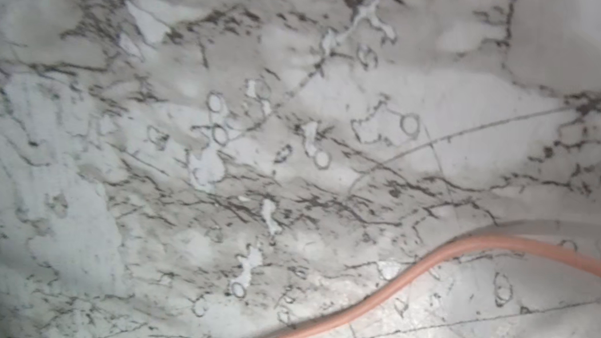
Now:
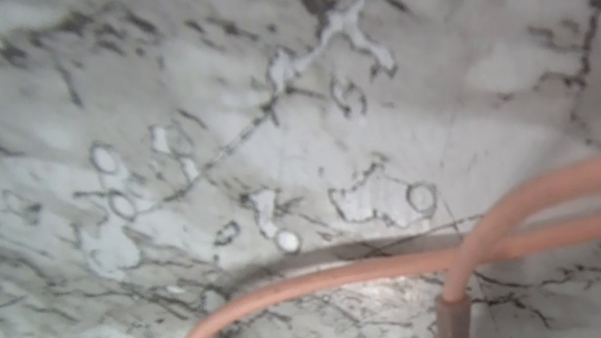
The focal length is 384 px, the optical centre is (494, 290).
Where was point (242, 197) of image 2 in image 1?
[296, 127]
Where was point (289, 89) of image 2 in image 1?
[332, 53]
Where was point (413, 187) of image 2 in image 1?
[405, 117]
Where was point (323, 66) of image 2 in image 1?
[353, 38]
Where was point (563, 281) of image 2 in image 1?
[504, 186]
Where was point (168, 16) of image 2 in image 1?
[267, 11]
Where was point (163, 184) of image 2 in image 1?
[248, 118]
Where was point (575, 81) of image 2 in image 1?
[503, 43]
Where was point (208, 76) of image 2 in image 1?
[285, 47]
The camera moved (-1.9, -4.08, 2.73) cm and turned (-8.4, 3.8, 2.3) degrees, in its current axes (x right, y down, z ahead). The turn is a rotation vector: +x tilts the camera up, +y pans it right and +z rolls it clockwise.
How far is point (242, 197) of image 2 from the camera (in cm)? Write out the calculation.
Same point in image 1: (296, 127)
Lens distortion: small, but non-square pixels can throw off triangulation
Depth ≈ 7.3 cm
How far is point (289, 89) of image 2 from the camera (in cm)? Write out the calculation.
Same point in image 1: (332, 53)
Lens distortion: small, but non-square pixels can throw off triangulation
Depth ≈ 6.3 cm
